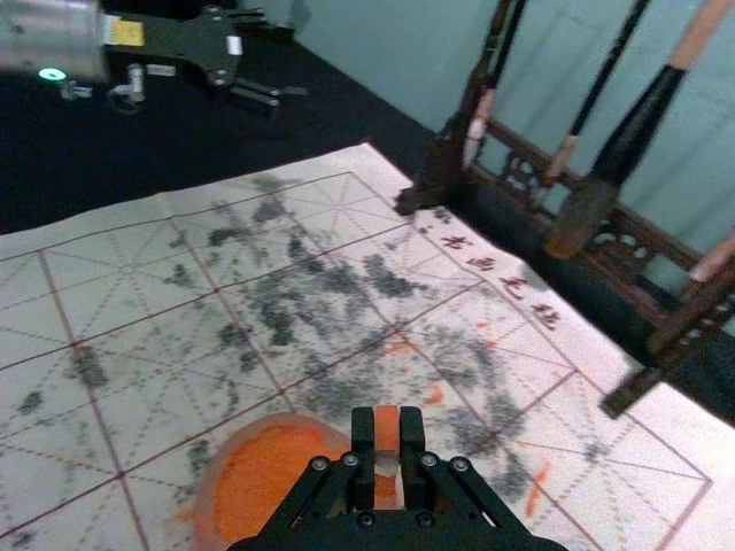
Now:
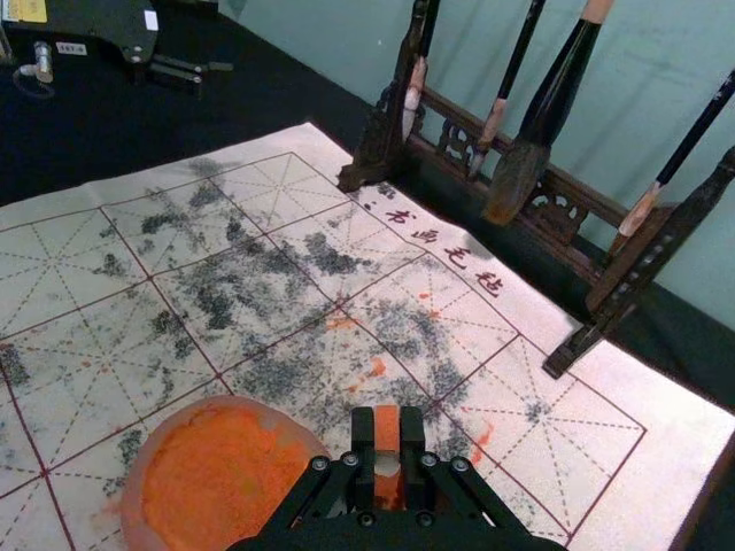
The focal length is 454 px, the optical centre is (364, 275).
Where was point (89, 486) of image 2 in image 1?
[161, 491]
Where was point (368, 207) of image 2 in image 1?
[424, 231]
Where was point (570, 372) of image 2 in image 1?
[628, 413]
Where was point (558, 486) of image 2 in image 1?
[618, 532]
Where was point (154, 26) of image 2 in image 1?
[238, 51]
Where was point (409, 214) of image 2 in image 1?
[465, 240]
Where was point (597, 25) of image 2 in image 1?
[683, 72]
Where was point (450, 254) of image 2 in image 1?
[507, 283]
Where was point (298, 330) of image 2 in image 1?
[357, 351]
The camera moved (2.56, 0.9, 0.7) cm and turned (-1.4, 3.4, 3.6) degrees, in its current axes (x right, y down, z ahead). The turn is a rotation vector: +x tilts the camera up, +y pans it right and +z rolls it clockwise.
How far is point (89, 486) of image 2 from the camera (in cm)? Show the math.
In image 1: (161, 491)
Lens distortion: small
With the camera's turn undone = (161, 491) rotated by (1.4, -3.4, -3.6) degrees = (144, 497)
Disparity in x = 144 − 89 = 55 px
Pixels from centre = 144 − 364 = -220 px
Depth = (focal length × move right − pixels from centre × move ahead) / disparity = (454 × 2.56 − (-220) × 0.7) / 55 = (1162.24 − (-154)) / 55 = 1316.24 / 55 = 23.9 cm
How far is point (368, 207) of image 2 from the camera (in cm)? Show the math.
In image 1: (424, 231)
Lens distortion: small
With the camera's turn undone = (424, 231) rotated by (1.4, -3.4, -3.6) degrees = (394, 217)
Disparity in x = 394 − 368 = 26 px
Pixels from centre = 394 − 364 = 30 px
Depth = (focal length × move right − pixels from centre × move ahead) / disparity = (454 × 2.56 − 30 × 0.7) / 26 = (1162.24 − 21) / 26 = 1141.24 / 26 = 43.9 cm
